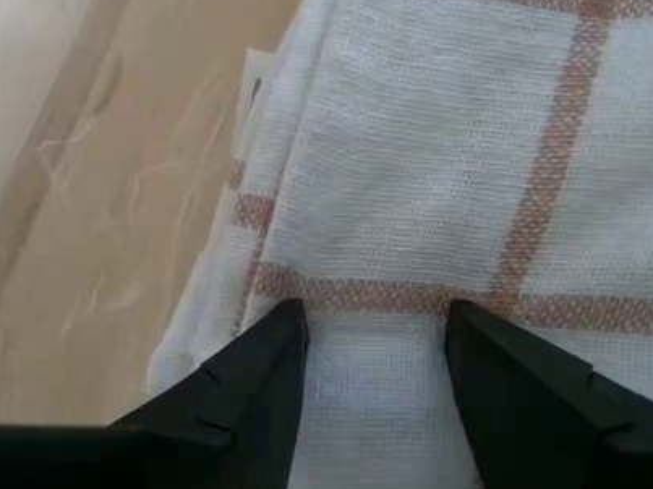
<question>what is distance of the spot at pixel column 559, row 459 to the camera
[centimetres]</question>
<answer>6.4 cm</answer>
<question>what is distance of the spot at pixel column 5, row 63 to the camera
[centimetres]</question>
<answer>15.9 cm</answer>
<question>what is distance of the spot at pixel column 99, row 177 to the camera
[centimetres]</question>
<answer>14.4 cm</answer>
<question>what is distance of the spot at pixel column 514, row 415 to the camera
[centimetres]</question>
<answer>7.6 cm</answer>
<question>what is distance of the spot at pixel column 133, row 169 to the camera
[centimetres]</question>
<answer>14.2 cm</answer>
